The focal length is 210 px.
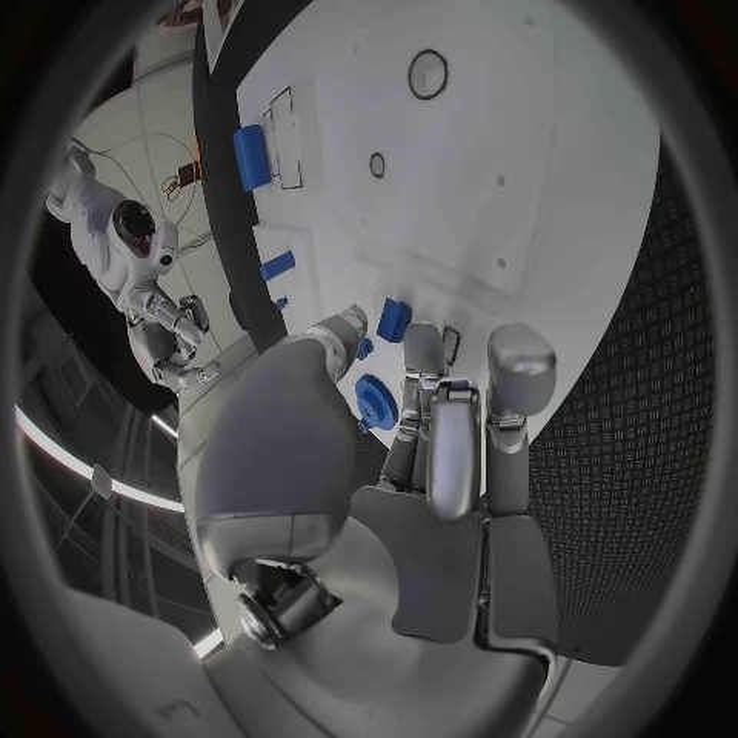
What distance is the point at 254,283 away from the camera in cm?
41.8

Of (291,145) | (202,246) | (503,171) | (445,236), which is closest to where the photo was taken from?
(503,171)

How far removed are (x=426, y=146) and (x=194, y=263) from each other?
141.5 cm

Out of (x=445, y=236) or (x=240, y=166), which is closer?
(x=445, y=236)

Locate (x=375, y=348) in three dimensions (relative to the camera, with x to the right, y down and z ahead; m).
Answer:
(0.004, -0.015, 0.192)

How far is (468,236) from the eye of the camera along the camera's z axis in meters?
0.09

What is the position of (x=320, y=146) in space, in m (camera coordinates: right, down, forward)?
(-0.038, -0.134, 0.120)

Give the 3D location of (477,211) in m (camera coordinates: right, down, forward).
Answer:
(0.048, -0.057, 0.077)

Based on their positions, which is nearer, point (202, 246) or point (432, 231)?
point (432, 231)

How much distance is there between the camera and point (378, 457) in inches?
13.33

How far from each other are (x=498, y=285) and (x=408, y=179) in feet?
0.21

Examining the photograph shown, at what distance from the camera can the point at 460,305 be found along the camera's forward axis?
10.7cm

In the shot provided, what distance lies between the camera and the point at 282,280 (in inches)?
9.62

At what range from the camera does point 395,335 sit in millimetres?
132

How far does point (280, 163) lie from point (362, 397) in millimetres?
196

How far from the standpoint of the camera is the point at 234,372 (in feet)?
5.42

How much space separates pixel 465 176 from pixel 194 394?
2.11m

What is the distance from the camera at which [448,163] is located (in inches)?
2.91

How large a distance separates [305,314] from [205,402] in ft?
6.30

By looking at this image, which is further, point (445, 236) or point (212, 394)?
point (212, 394)

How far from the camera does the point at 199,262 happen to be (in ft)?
3.03

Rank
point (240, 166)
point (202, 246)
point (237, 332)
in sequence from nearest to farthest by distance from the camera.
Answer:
point (240, 166) → point (202, 246) → point (237, 332)

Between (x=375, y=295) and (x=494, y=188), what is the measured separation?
0.325 ft
